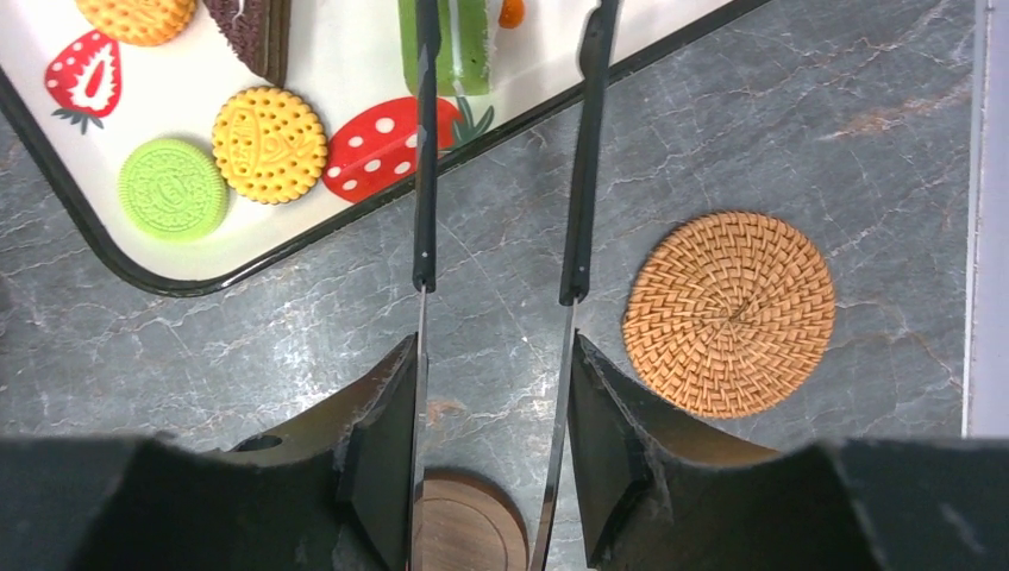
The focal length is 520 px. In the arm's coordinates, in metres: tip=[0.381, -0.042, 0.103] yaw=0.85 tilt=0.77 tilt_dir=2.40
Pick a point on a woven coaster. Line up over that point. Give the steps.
Woven coaster: at (729, 306)
Going straight down, the gripper lands at: (493, 300)
Error right in the image ≈ 0.108 m
Error up in the image ≈ -0.002 m
Image right, in the arm's axes = (cos(yaw), sin(yaw)) = (cos(0.85), sin(0.85)) = (0.660, 0.751)
Image up, in the arm's axes = (-sin(yaw), cos(yaw)) = (-0.751, 0.660)
Move = error right * image right + error up * image up = 0.108 * (0.660, 0.751) + (-0.002) * (-0.751, 0.660) = (0.073, 0.080) m
New position = tip + move = (0.381, -0.042) + (0.073, 0.080) = (0.454, 0.038) m
Distance to move = sqrt(0.073^2 + 0.080^2) = 0.108 m
Lined up already (within 0.02 m)? 0.108 >= 0.02, so no
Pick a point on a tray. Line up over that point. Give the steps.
Tray: at (180, 77)
Going straight down, the gripper lands at: (493, 300)
Error right in the image ≈ -0.137 m
Error up in the image ≈ 0.098 m
Image right, in the arm's axes = (cos(yaw), sin(yaw)) = (cos(0.85), sin(0.85)) = (0.660, 0.751)
Image up, in the arm's axes = (-sin(yaw), cos(yaw)) = (-0.751, 0.660)
Move = error right * image right + error up * image up = -0.137 * (0.660, 0.751) + 0.098 * (-0.751, 0.660) = (-0.164, -0.038) m
New position = tip + move = (0.381, -0.042) + (-0.164, -0.038) = (0.217, -0.080) m
Distance to move = sqrt((-0.164)^2 + (-0.038)^2) = 0.168 m
Lined up already (within 0.02 m)? 0.168 >= 0.02, so no
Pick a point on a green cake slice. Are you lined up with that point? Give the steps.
Green cake slice: at (464, 56)
Going straight down, the gripper lands at: (493, 300)
Error right in the image ≈ -0.012 m
Error up in the image ≈ 0.100 m
Image right, in the arm's axes = (cos(yaw), sin(yaw)) = (cos(0.85), sin(0.85)) = (0.660, 0.751)
Image up, in the arm's axes = (-sin(yaw), cos(yaw)) = (-0.751, 0.660)
Move = error right * image right + error up * image up = -0.012 * (0.660, 0.751) + 0.100 * (-0.751, 0.660) = (-0.083, 0.057) m
New position = tip + move = (0.381, -0.042) + (-0.083, 0.057) = (0.298, 0.015) m
Distance to move = sqrt((-0.083)^2 + 0.057^2) = 0.101 m
Lined up (within 0.02 m)? 0.101 >= 0.02, so no
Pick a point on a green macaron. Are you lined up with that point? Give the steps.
Green macaron: at (173, 189)
Going straight down, the gripper lands at: (493, 300)
Error right in the image ≈ -0.139 m
Error up in the image ≈ 0.049 m
Image right, in the arm's axes = (cos(yaw), sin(yaw)) = (cos(0.85), sin(0.85)) = (0.660, 0.751)
Image up, in the arm's axes = (-sin(yaw), cos(yaw)) = (-0.751, 0.660)
Move = error right * image right + error up * image up = -0.139 * (0.660, 0.751) + 0.049 * (-0.751, 0.660) = (-0.129, -0.072) m
New position = tip + move = (0.381, -0.042) + (-0.129, -0.072) = (0.252, -0.114) m
Distance to move = sqrt((-0.129)^2 + (-0.072)^2) = 0.148 m
Lined up (within 0.02 m)? 0.148 >= 0.02, so no
